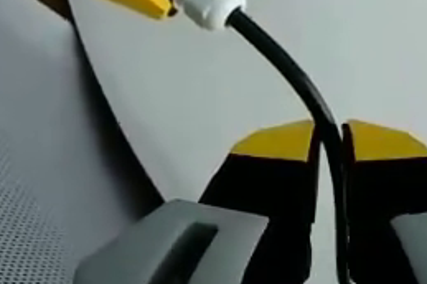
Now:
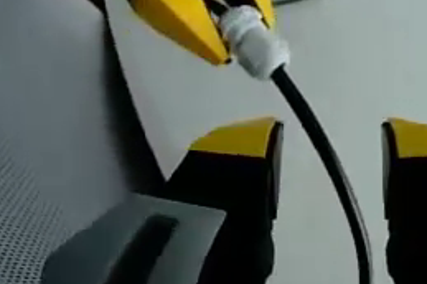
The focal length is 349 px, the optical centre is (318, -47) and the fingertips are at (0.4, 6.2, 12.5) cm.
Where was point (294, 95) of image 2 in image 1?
[264, 40]
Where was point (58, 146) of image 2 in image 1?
[38, 164]
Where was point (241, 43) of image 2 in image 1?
out of view
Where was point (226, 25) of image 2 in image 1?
out of view
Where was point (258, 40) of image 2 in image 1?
out of view
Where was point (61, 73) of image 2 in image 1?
[36, 86]
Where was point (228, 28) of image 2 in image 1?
out of view
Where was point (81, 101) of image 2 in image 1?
[59, 114]
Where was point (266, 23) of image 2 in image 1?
out of view
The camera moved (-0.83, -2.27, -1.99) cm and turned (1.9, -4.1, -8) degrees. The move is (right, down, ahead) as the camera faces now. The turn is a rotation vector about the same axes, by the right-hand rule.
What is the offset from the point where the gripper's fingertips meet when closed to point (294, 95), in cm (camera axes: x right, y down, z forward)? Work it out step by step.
Match in image 1: (264, 40)
Lens distortion: too large to triangulate
Depth by eye ≈ 12.8 cm
Right of the camera ≈ -1.0 cm
Down from the camera ≈ 5.5 cm
From the fingertips = (right, down, depth) - fingertips = (-1.0, 5.5, 12.8) - (0.4, 6.2, 12.5) = (-1.4, -0.7, 0.3) cm
Between the fingers? yes
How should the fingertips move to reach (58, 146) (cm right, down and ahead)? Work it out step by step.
Match in image 1: (38, 164)
Lens distortion: too large to triangulate
Depth by eye ≈ 18.3 cm
Right of the camera ≈ -20.3 cm
Down from the camera ≈ 15.0 cm
From the fingertips = (right, down, depth) - fingertips = (-20.3, 15.0, 18.3) - (0.4, 6.2, 12.5) = (-20.7, 8.8, 5.8) cm
Between the fingers? no
